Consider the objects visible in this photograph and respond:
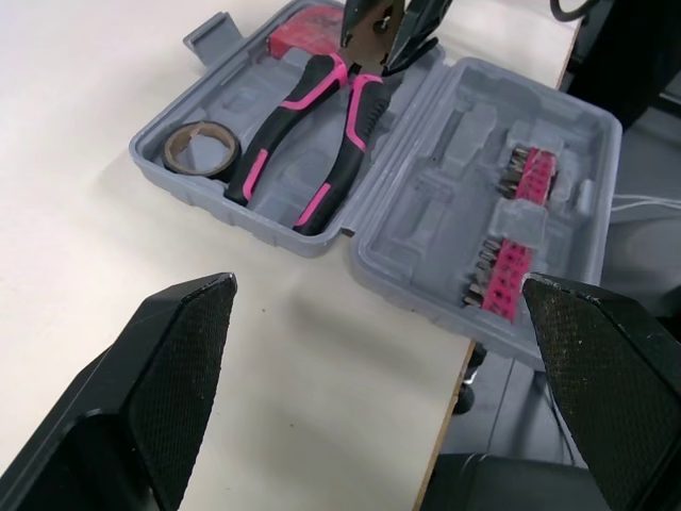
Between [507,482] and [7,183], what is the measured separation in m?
0.366

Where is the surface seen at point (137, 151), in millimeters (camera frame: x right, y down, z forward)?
(-106, -53, 216)

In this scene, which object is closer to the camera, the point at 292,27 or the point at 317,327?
the point at 317,327

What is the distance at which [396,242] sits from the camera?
0.713 ft

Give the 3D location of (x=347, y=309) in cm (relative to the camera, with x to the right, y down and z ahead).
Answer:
(0.3, 2.6, 20.1)

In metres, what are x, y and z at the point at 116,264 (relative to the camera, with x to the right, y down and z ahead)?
(-0.107, 0.005, 0.197)

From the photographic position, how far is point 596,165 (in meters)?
0.265

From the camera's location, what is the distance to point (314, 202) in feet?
0.694

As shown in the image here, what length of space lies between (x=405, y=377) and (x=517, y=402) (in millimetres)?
845

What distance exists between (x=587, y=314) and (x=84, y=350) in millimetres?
187

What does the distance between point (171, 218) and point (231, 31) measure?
135mm

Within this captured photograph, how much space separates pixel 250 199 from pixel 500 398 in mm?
867

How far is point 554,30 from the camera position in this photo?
1.197 ft

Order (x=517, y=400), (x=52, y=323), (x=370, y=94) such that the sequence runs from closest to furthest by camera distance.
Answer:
(x=52, y=323) < (x=370, y=94) < (x=517, y=400)

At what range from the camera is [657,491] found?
0.060 meters

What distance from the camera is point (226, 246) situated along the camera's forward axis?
21.0cm

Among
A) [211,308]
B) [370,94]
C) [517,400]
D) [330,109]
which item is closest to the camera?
[211,308]

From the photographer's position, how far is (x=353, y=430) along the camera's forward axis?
0.175 metres

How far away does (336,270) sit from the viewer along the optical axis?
211mm

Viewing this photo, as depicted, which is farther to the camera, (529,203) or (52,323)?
(529,203)

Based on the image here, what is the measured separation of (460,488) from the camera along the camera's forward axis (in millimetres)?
321

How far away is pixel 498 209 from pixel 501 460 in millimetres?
211

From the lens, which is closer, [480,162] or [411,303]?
[411,303]
